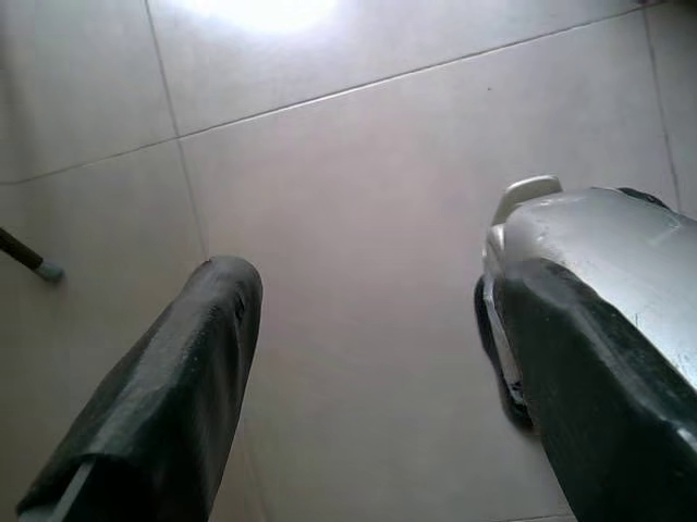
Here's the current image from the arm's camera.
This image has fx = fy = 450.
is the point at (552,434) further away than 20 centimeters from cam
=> Nope.
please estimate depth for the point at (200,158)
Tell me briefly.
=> Somewhere near 60.2 centimeters.
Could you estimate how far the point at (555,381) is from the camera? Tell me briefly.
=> Roughly 7.5 centimeters.
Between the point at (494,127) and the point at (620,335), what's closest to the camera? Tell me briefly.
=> The point at (620,335) sits closer.
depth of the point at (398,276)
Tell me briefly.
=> Looks like 57.5 centimeters.
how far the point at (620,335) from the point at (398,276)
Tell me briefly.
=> ~51.1 centimeters
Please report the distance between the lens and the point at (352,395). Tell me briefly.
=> It's about 59.1 centimeters away.
